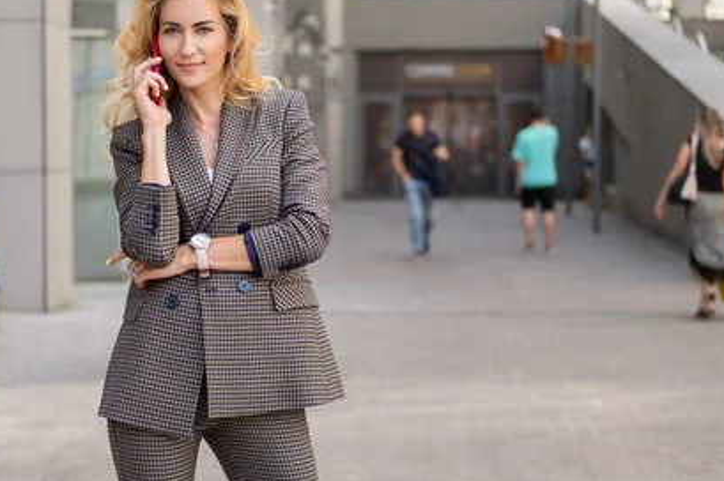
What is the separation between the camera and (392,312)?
16.3 meters

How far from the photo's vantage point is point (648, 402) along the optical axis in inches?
420

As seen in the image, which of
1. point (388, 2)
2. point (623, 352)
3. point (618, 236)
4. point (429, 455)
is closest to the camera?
point (429, 455)

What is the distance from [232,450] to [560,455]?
473 centimetres

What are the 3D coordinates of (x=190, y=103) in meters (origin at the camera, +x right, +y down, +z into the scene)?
(-0.37, -0.29, 4.35)

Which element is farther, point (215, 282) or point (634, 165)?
point (634, 165)

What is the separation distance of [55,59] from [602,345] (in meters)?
5.07

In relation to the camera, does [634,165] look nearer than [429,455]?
No

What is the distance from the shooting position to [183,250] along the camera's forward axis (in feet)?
13.8

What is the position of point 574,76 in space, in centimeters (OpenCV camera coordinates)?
(453, -349, 4373)

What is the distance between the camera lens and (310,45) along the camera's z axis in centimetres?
4155

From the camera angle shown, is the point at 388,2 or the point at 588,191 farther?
the point at 388,2

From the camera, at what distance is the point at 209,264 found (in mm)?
4198

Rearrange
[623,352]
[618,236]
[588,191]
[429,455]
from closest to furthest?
[429,455] < [623,352] < [618,236] < [588,191]

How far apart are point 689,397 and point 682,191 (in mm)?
4933

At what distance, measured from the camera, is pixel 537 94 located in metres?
45.9

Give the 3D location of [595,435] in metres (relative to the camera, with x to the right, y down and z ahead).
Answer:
(1.08, 0.90, 9.49)

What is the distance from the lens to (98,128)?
18417 millimetres

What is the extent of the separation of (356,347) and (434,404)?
9.78ft

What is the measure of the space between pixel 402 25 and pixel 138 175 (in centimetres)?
4186

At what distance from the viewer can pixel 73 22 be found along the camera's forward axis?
18021 mm

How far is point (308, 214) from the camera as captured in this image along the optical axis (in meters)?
4.26

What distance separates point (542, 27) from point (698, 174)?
2996cm
